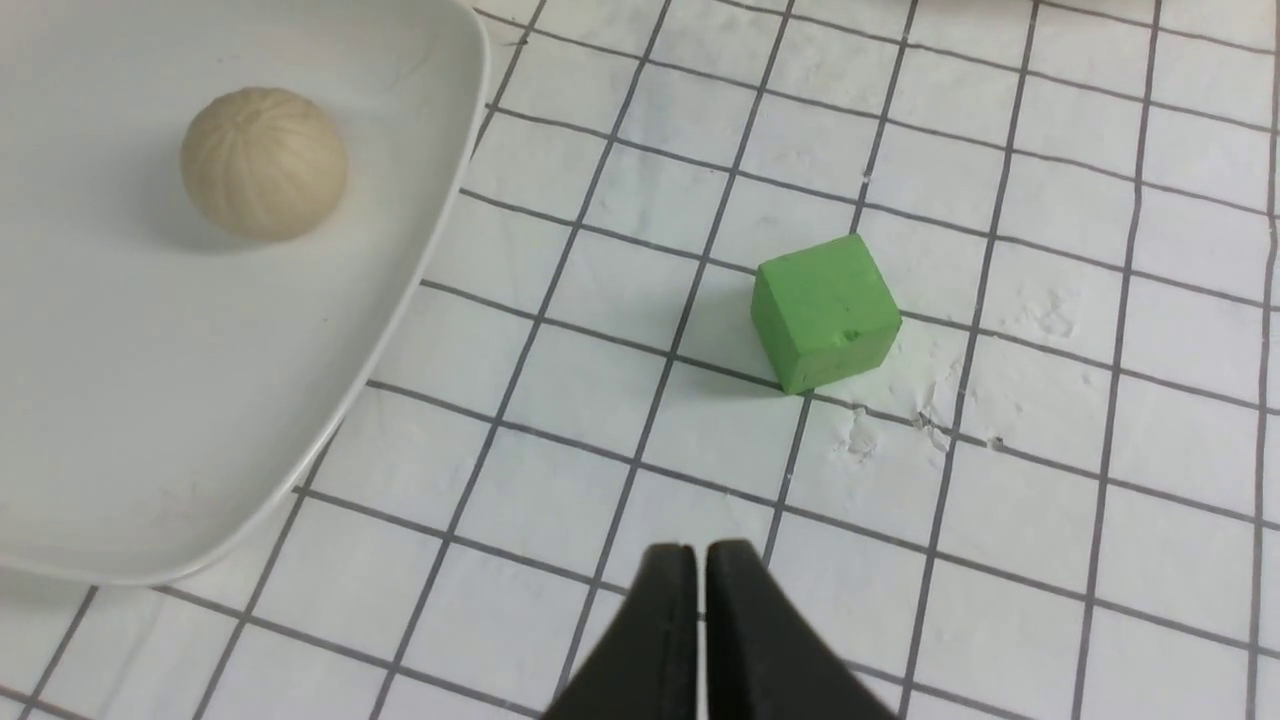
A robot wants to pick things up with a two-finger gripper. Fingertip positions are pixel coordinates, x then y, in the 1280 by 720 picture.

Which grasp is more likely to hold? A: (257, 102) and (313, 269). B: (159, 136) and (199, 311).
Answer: A

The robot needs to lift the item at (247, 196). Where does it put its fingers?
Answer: [[181, 239], [373, 129]]

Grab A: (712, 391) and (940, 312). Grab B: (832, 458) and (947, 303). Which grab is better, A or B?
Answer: A

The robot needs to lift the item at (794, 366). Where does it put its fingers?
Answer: [[711, 320], [927, 344]]

